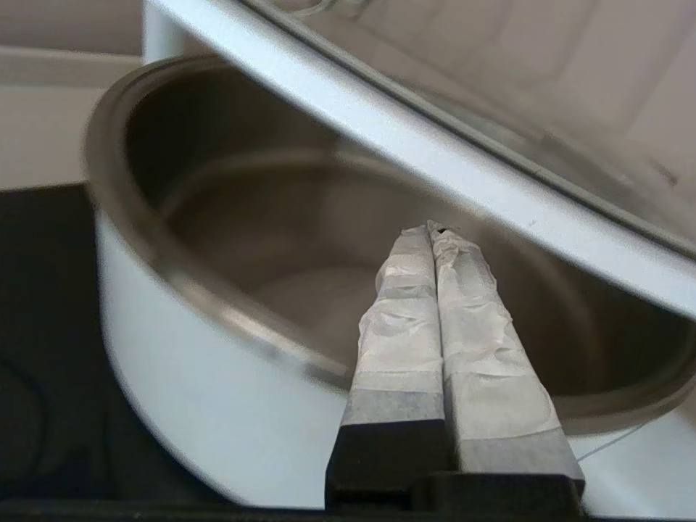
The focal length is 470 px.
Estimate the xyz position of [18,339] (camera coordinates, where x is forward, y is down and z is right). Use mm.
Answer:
(235, 37, -155)

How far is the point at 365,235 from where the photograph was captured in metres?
0.357

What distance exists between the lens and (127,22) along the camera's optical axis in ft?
1.669

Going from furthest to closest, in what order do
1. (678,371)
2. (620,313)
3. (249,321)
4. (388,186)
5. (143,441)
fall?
(388,186), (620,313), (143,441), (678,371), (249,321)

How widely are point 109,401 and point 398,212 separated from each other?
238mm

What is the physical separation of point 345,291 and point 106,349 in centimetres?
14.0

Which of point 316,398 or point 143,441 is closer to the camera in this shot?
point 316,398

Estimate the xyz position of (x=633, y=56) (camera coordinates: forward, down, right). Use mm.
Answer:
(349, -164, 228)

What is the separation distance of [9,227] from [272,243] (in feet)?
0.500

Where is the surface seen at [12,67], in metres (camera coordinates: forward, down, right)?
(0.436, -0.170, -0.292)

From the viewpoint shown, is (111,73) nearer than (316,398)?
No

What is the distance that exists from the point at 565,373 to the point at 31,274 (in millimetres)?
296

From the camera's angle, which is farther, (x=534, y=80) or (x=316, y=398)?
(x=534, y=80)

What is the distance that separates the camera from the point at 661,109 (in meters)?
0.340

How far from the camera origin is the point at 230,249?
31.0 cm

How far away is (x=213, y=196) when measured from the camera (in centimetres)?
32.0

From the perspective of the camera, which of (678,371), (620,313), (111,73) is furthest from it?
(111,73)

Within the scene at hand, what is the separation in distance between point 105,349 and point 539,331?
0.778 feet

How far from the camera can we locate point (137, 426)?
21.4cm

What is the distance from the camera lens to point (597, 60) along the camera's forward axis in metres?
0.370

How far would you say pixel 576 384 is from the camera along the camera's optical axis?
23.8 centimetres

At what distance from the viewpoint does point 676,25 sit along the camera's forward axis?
325 millimetres

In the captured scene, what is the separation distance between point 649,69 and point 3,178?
474 mm
